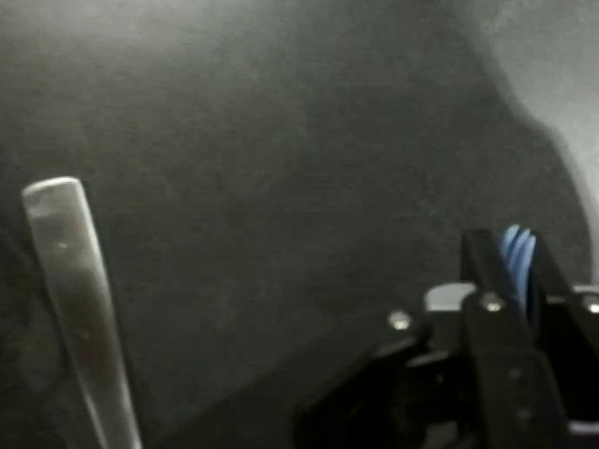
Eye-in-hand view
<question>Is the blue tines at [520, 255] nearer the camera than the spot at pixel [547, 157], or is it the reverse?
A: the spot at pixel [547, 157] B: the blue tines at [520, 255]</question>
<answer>B</answer>
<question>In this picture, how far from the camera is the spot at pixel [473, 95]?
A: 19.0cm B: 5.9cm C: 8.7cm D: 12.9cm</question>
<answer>A</answer>
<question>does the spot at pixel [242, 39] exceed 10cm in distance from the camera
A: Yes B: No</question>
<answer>A</answer>
